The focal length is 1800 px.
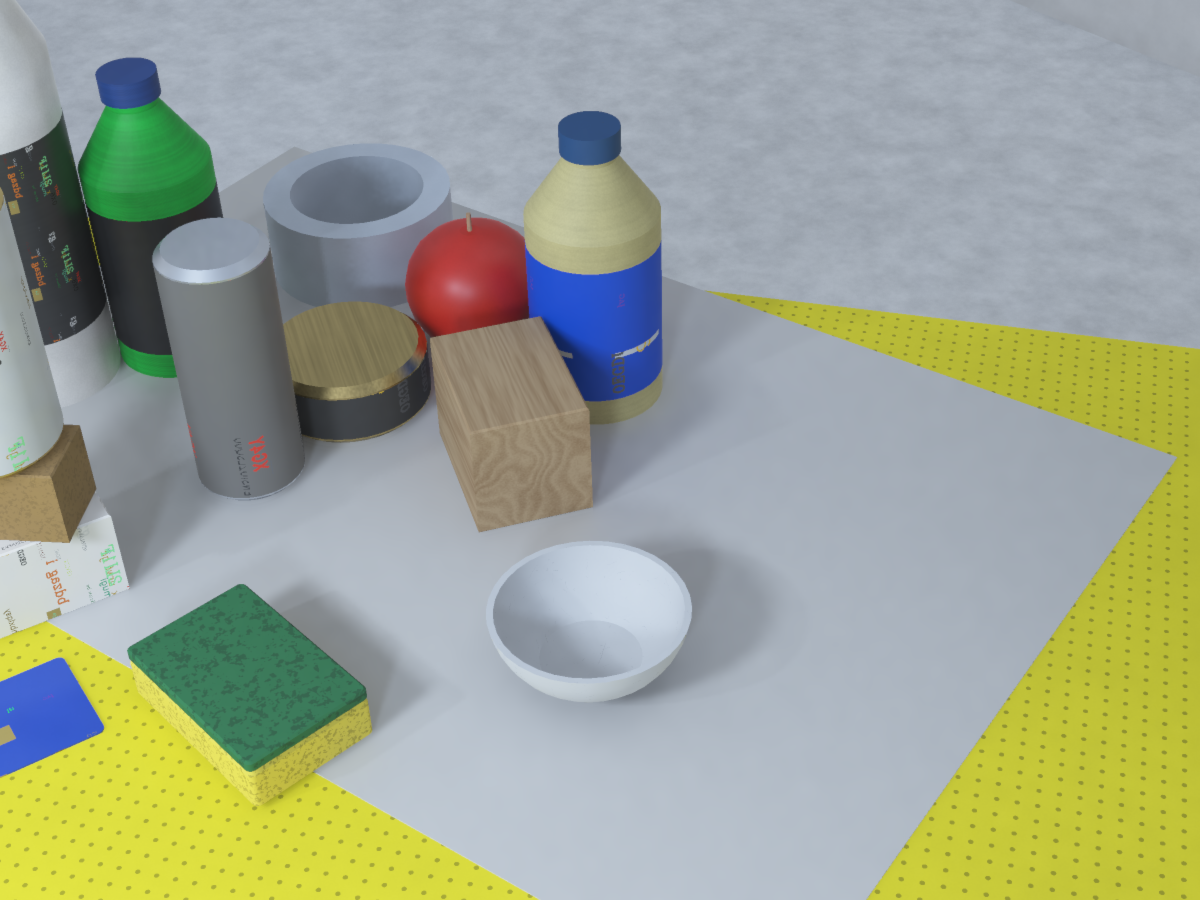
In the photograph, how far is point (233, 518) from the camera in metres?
0.87

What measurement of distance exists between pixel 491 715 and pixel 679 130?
7.868ft

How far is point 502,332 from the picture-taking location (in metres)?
0.88

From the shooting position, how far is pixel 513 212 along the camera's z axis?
2869 mm

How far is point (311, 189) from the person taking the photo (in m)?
1.05

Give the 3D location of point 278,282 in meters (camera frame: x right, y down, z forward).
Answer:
(-0.185, -0.097, 1.037)

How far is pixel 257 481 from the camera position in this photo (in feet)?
2.86

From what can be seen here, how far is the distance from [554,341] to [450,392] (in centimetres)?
7.2

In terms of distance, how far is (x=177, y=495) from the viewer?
2.914 ft

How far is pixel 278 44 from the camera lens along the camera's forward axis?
336.9 cm

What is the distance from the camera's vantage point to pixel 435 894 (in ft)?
2.28

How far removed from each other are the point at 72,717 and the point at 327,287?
31.9 centimetres

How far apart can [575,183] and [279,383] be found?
17.0 centimetres

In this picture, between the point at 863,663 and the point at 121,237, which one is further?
the point at 121,237

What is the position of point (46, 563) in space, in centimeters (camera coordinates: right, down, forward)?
(-24.7, 5.1, 80.2)

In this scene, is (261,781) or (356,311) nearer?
(261,781)

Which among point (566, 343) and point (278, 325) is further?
point (566, 343)
